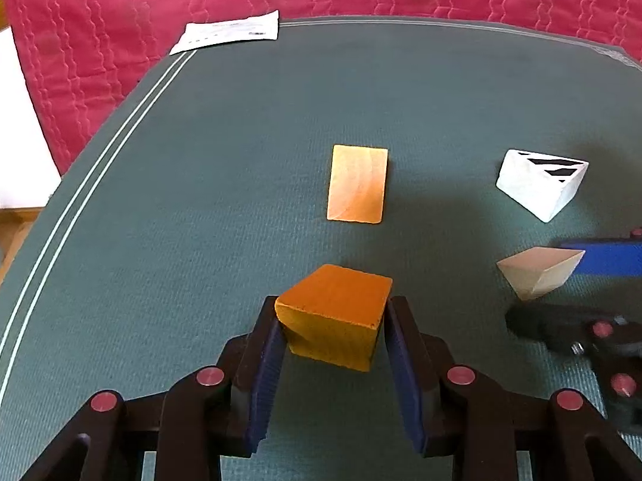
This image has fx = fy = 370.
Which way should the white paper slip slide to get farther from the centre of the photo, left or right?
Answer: left
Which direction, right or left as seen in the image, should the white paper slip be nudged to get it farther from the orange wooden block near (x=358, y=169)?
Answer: left
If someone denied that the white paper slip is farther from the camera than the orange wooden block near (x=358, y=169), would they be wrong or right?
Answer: wrong
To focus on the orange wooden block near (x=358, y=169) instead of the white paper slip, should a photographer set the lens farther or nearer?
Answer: nearer
